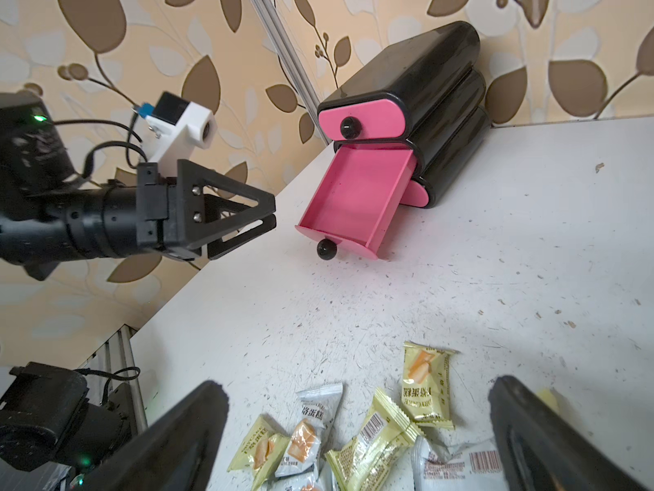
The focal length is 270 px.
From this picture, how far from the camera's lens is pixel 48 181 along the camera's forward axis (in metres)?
0.24

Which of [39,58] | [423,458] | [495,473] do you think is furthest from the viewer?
[39,58]

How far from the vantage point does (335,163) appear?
1.591ft

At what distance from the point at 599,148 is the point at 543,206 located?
12.2cm

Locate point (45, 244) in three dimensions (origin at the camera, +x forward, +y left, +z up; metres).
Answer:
(0.237, 0.219, 0.001)

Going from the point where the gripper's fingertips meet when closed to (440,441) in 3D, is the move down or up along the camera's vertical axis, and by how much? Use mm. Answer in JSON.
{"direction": "down", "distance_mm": 110}

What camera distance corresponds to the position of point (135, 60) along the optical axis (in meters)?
0.60

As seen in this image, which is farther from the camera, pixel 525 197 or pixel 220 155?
pixel 220 155

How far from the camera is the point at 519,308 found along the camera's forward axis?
266 millimetres

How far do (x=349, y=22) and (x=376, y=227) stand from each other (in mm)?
482

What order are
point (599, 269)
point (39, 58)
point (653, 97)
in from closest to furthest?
point (599, 269), point (653, 97), point (39, 58)

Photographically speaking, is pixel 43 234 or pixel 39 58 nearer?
pixel 43 234

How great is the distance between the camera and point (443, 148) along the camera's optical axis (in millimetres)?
412

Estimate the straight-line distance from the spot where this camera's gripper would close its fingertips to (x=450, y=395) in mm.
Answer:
208

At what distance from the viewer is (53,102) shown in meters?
0.55

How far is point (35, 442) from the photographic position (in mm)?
359

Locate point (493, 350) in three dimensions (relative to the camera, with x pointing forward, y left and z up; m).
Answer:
(0.255, -0.163, -0.095)

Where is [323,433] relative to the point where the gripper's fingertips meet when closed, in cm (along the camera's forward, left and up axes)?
(17.2, 1.1, -11.9)

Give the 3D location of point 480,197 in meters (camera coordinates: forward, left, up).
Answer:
(0.391, -0.231, 0.067)

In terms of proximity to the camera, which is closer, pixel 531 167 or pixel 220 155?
pixel 531 167

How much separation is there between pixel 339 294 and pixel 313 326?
5.6 cm

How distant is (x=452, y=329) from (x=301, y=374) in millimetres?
192

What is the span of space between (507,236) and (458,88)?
229 millimetres

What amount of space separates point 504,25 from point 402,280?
41.2cm

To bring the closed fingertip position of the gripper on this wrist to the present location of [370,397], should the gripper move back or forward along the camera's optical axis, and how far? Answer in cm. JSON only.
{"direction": "forward", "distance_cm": 19.3}

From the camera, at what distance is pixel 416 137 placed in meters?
0.37

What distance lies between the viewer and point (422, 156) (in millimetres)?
372
